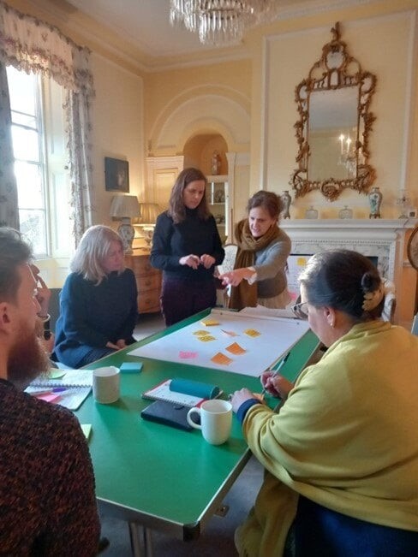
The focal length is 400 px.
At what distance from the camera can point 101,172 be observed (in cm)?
463

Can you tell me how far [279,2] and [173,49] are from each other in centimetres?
149

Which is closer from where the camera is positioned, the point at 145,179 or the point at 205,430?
the point at 205,430

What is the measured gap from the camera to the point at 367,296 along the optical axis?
0.97 m

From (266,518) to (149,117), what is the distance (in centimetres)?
531

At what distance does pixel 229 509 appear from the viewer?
1.74 metres

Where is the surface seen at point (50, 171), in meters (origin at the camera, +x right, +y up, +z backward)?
(-1.64, 1.11, -4.16)

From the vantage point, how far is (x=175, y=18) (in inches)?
101

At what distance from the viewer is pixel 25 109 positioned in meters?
3.87

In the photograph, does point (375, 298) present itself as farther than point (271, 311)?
No

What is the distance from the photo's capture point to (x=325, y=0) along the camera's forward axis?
3.94m

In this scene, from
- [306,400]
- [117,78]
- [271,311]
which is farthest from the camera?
[117,78]

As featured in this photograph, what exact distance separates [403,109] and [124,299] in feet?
11.5

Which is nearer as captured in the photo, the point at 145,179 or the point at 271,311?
the point at 271,311

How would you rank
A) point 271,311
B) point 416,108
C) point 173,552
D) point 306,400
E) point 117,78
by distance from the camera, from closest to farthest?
point 306,400, point 173,552, point 271,311, point 416,108, point 117,78

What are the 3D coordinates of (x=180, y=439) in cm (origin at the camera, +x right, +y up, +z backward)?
(-7, -40, -99)

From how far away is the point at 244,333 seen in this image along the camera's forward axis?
185 cm

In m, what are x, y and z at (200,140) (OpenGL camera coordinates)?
(-0.12, 2.02, -5.89)

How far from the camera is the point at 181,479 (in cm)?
84

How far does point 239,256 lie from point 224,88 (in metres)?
3.49

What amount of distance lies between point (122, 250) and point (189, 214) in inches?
21.6

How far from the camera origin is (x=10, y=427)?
57 centimetres

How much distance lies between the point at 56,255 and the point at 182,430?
144 inches
